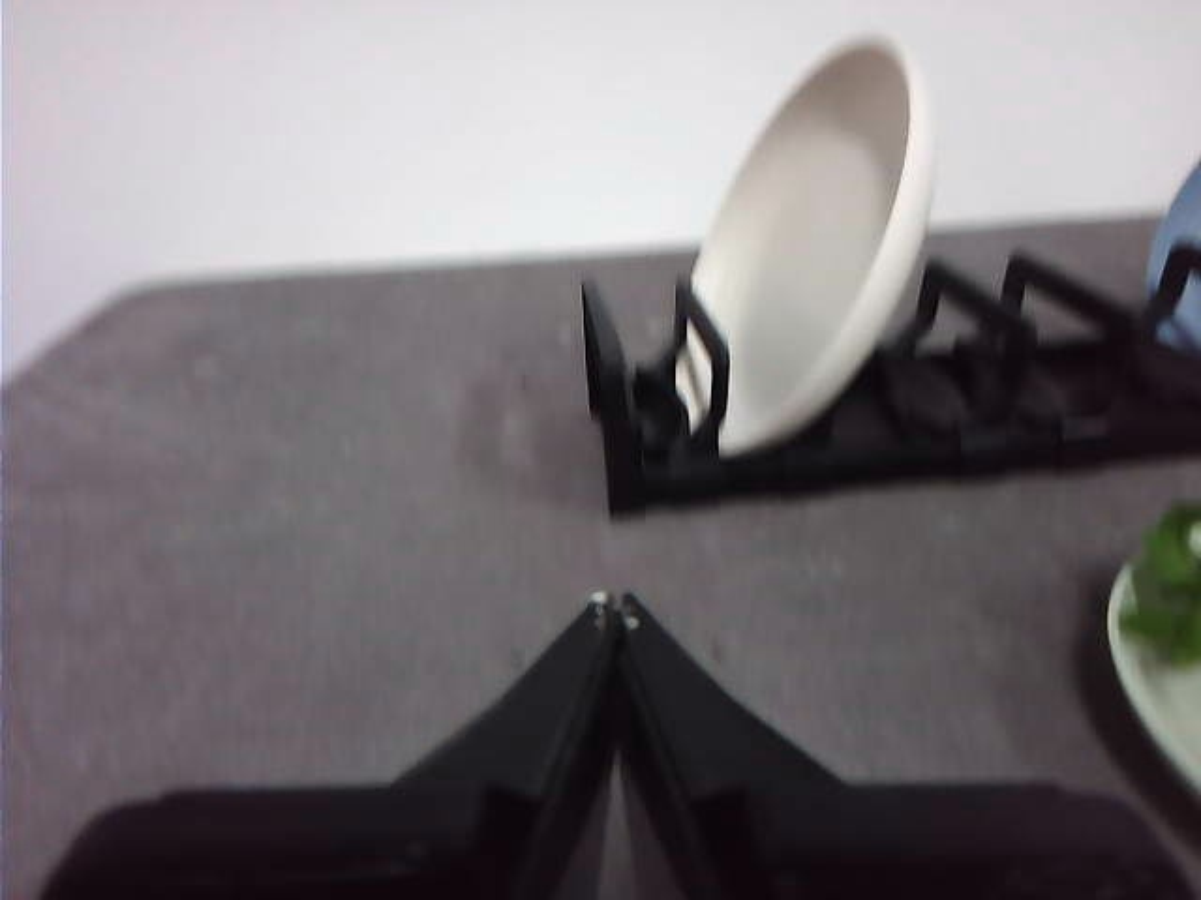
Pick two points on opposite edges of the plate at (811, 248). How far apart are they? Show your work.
True size: about 17.1 cm
Edge pixels: (719, 433), (907, 58)
Size in pixels = sqrt((907 - 719)^2 + (433 - 58)^2) = 419 px
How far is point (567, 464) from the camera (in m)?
0.432
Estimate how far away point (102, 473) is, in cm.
44.0
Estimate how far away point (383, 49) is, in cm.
67.0
